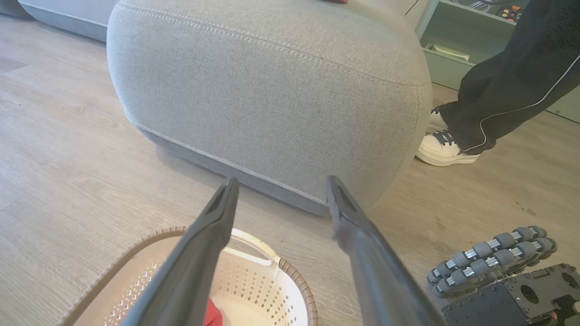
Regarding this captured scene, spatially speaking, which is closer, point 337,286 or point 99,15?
point 337,286

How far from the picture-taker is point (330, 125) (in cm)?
30.4

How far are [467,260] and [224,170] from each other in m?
0.45

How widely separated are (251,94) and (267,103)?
1.05 inches

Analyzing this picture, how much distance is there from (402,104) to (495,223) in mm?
606

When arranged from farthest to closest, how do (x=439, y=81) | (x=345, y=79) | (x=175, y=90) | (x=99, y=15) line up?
(x=439, y=81), (x=99, y=15), (x=175, y=90), (x=345, y=79)

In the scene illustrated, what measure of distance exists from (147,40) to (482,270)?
23.87 inches

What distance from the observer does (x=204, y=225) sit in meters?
0.08

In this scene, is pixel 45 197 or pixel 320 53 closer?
pixel 320 53

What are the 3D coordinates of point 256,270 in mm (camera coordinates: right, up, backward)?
(-41, -148, -288)

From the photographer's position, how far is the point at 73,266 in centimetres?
34.2

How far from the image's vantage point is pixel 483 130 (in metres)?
0.68

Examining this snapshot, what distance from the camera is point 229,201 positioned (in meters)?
0.09

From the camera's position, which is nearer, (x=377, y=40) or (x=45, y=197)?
(x=377, y=40)

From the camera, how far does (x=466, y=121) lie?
70.1 centimetres

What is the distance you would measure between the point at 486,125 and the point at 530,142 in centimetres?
71.6

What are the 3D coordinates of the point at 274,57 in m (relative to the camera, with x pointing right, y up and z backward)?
(-0.018, 0.130, -0.293)

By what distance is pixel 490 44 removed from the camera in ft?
4.21

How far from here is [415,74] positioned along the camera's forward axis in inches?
11.66

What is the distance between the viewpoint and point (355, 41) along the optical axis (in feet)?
0.98

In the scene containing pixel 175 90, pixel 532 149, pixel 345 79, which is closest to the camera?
pixel 345 79

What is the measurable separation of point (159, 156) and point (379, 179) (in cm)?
51.0

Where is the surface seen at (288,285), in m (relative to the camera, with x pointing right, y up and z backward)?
(0.000, -0.156, -0.266)
